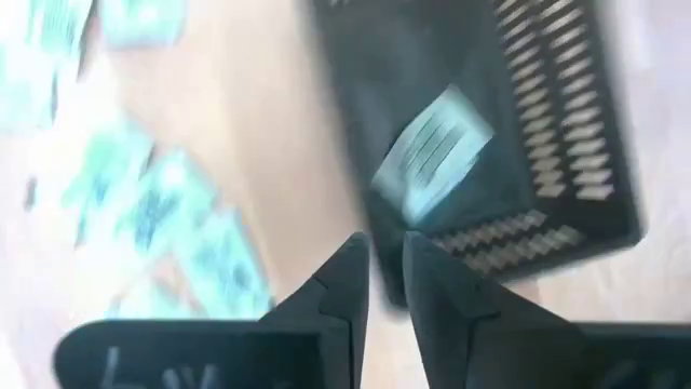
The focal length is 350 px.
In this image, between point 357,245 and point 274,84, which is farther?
point 274,84

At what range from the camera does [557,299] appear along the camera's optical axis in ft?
0.677

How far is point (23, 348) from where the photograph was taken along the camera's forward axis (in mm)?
181

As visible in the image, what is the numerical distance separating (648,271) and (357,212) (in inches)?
7.26

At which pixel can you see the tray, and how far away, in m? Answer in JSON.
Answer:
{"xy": [561, 162], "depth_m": 0.169}

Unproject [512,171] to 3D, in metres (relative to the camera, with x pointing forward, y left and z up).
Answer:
(0.191, -0.092, 0.014)

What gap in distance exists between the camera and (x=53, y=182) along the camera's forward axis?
17.4 cm

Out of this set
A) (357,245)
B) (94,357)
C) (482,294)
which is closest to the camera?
(94,357)

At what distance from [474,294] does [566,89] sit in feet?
0.443

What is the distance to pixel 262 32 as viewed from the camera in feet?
0.575

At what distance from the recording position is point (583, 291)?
20.8 centimetres

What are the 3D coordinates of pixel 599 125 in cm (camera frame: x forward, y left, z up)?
(14.6, -10.8, 3.0)

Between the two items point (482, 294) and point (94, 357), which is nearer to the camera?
point (94, 357)

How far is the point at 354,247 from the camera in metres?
0.092

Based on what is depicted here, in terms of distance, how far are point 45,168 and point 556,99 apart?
0.825 feet

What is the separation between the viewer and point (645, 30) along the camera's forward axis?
192mm

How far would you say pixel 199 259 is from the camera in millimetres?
184

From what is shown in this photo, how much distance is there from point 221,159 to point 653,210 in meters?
0.252
